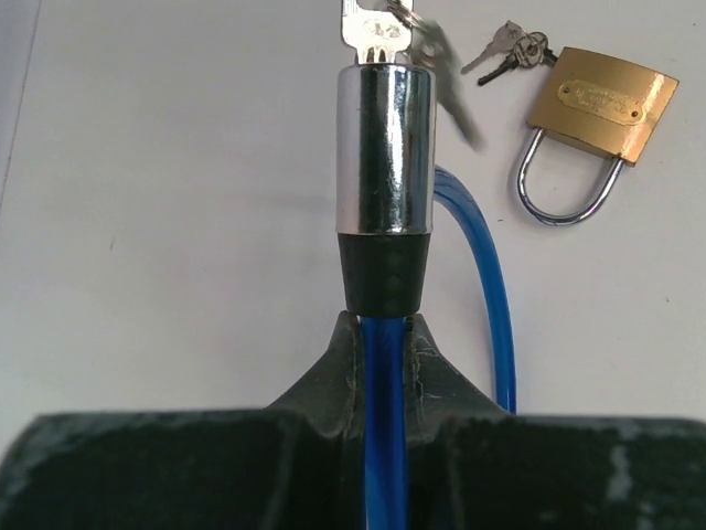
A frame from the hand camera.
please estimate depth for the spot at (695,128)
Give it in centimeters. 24.6 centimeters
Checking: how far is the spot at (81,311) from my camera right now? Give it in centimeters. 46.1 centimeters
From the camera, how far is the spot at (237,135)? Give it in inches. 15.5 inches
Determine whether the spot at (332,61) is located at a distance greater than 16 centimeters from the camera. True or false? true
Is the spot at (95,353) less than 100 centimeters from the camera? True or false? true
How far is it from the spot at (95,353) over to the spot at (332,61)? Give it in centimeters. 33.1 centimeters
